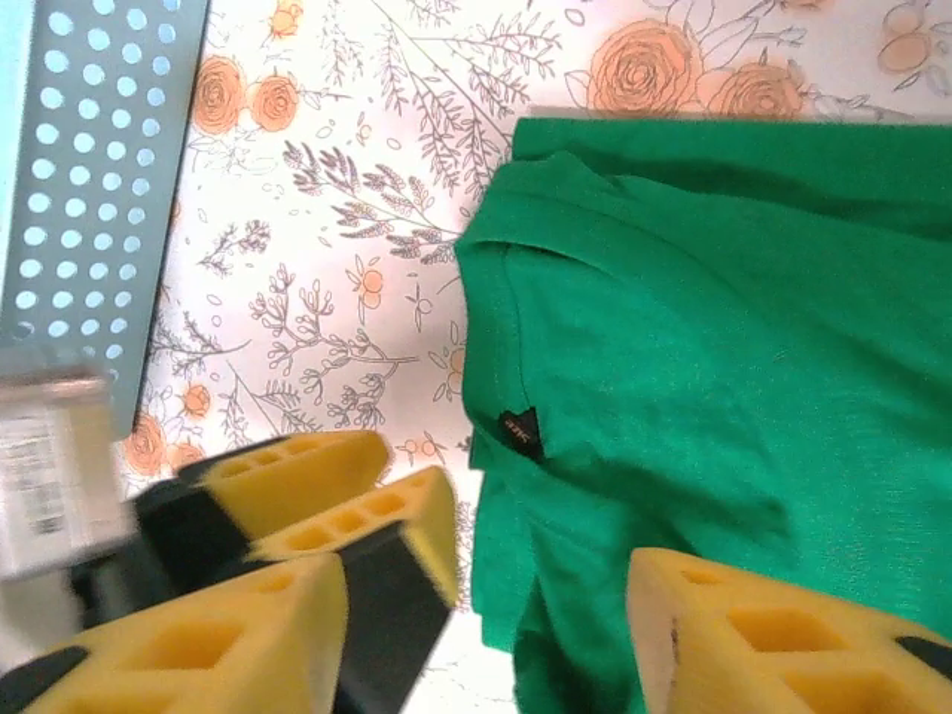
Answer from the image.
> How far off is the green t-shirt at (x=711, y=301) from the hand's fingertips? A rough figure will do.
That's about 12cm.
